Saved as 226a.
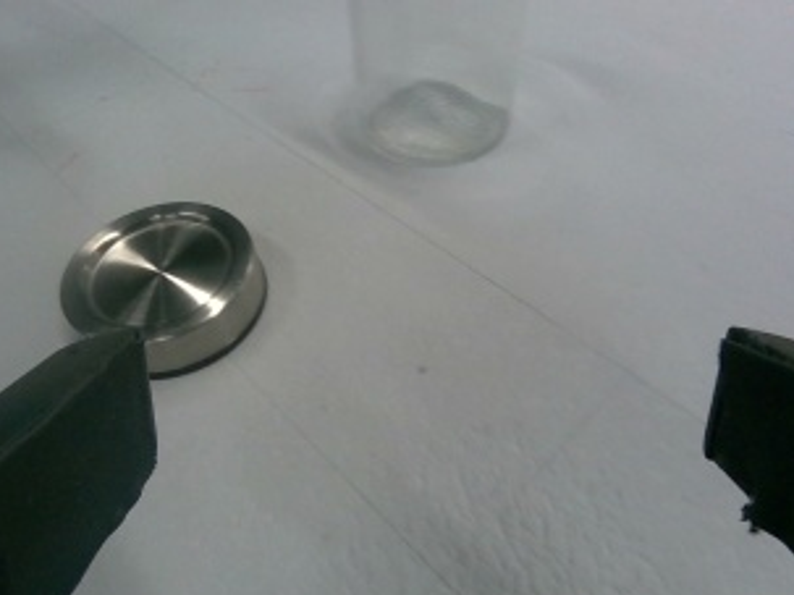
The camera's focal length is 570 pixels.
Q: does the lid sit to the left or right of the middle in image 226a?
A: left
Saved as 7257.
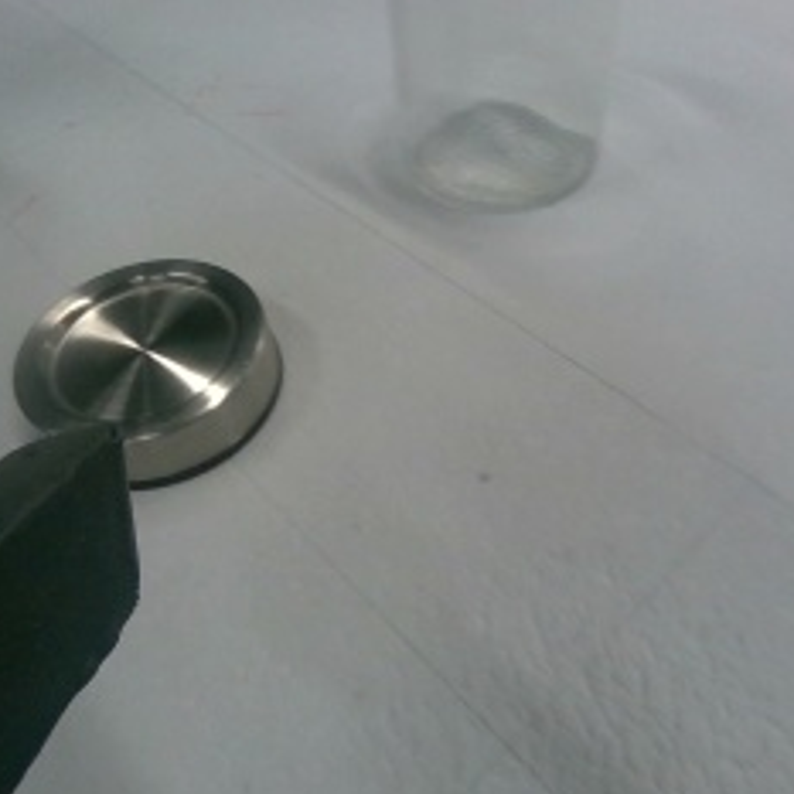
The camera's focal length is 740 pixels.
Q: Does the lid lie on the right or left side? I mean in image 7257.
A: left
